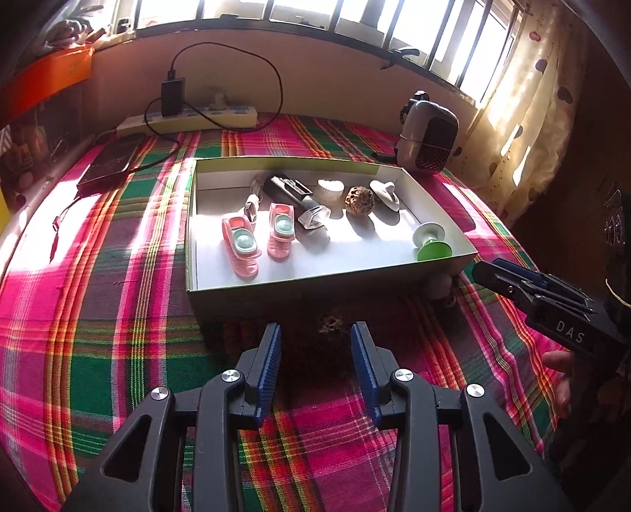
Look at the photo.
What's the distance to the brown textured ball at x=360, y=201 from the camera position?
Roughly 22.0 cm
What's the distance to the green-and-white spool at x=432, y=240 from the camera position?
Roughly 20.4 cm
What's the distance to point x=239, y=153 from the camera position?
Roughly 27.8 cm
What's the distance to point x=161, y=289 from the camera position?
Roughly 14.0 cm
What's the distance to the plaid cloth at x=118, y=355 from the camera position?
Roughly 10.3 cm
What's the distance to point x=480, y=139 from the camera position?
Roughly 57.5 cm
